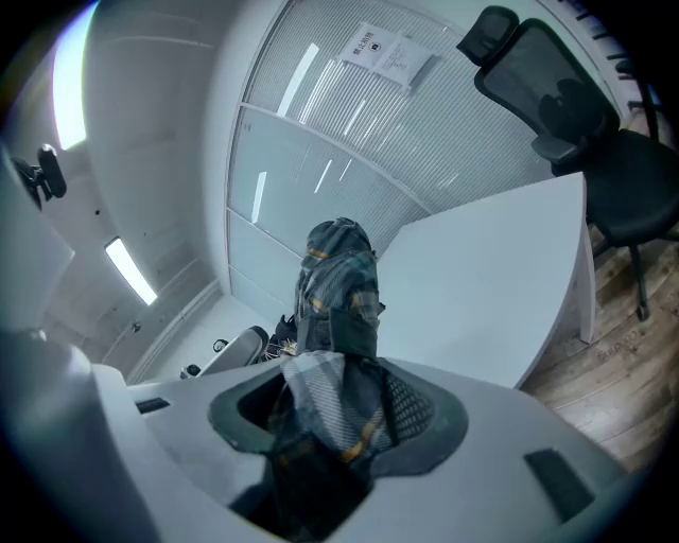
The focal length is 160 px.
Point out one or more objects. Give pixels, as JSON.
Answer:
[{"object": "umbrella", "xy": [341, 275]}]

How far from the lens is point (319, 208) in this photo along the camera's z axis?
1185 millimetres

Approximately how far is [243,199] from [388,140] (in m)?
1.356

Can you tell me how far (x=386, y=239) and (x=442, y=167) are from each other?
61.8 centimetres

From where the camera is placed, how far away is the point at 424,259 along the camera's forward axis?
0.543 meters

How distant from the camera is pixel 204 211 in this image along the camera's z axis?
1.558 meters

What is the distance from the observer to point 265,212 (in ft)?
4.452

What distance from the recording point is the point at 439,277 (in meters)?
0.410

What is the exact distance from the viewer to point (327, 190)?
108.2 centimetres

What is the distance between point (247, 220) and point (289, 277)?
30.54 inches

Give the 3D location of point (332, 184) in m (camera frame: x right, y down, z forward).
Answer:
(-0.060, -0.622, 1.044)

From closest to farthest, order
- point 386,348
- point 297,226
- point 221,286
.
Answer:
1. point 386,348
2. point 297,226
3. point 221,286

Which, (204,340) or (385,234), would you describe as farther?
(204,340)

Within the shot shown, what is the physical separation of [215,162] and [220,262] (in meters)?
1.475

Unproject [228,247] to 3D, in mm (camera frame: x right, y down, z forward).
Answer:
(-1491, -326, 1859)

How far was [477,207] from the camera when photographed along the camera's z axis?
40.4cm

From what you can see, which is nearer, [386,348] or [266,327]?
[386,348]

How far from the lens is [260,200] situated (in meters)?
1.294
